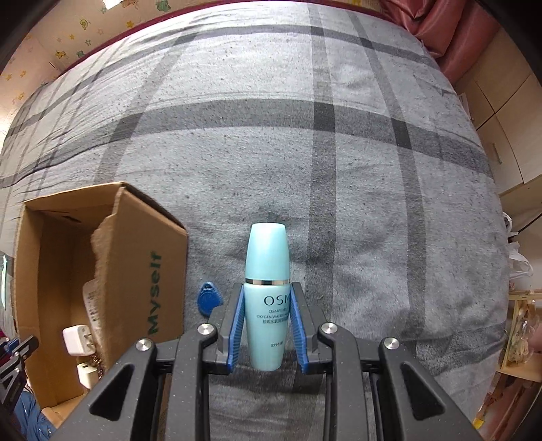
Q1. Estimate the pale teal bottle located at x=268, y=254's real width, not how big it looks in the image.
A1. 24 mm wide.

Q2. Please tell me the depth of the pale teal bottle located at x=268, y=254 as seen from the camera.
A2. Roughly 109 mm from the viewpoint.

